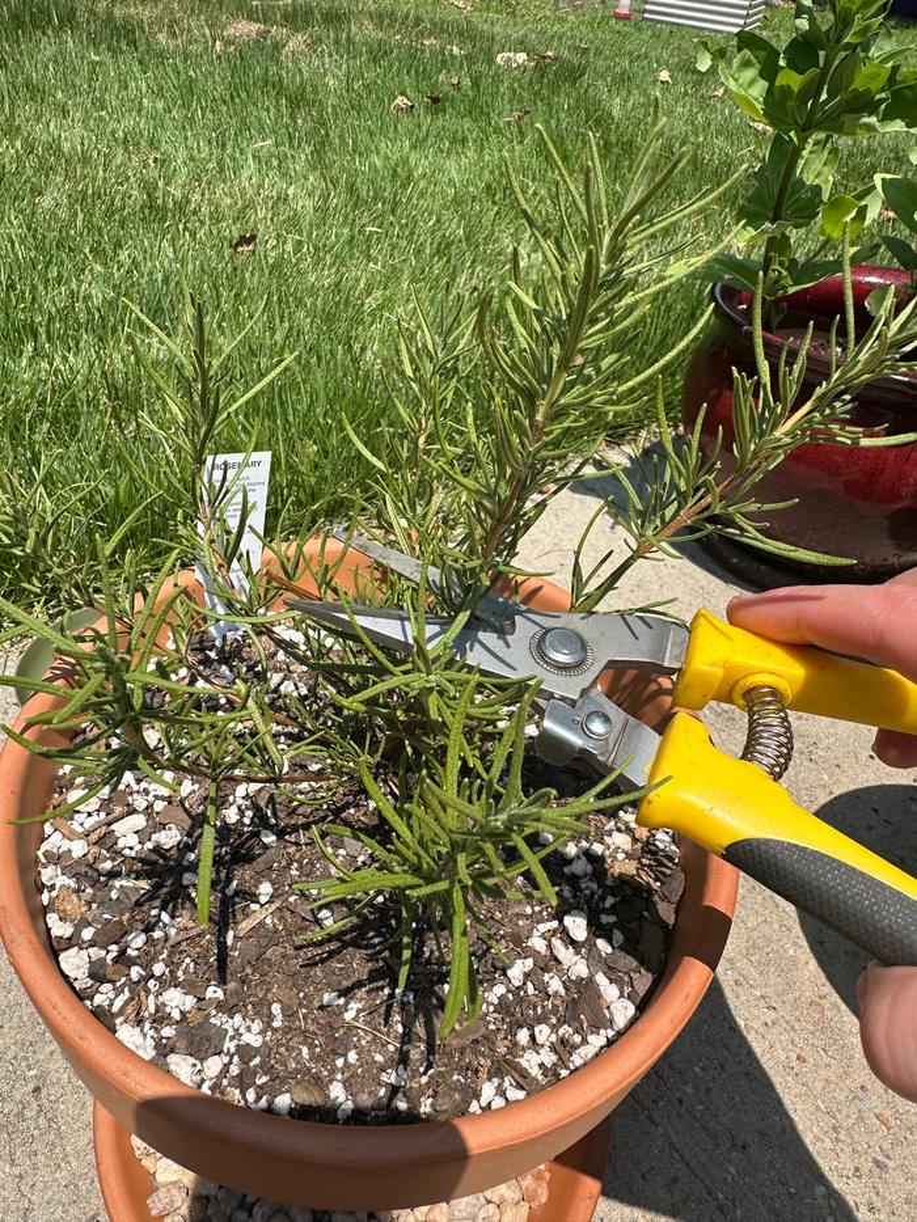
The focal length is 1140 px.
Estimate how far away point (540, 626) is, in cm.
31.2
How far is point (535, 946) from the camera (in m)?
0.336
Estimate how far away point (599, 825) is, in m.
0.368
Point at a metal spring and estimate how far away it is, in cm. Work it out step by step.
Position in the image: (768, 732)
Opposite edges: (763, 688), (774, 779)
Size in the image = sqrt((774 - 763)**2 + (779 - 688)**2) = 92 px
Actual size ~ 2.4 cm
Distance from the camera = focal length * actual size / size in the image = 1140 * 2.4 / 92 = 29.7 cm
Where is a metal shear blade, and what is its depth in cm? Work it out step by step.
Position in the image: (527, 642)
Opposite edges: (287, 603), (680, 658)
Size in the image = sqrt((680 - 287)**2 + (658 - 603)**2) = 397 px
Actual size ~ 10.7 cm
Distance from the camera = focal length * actual size / size in the image = 1140 * 10.7 / 397 = 30.7 cm
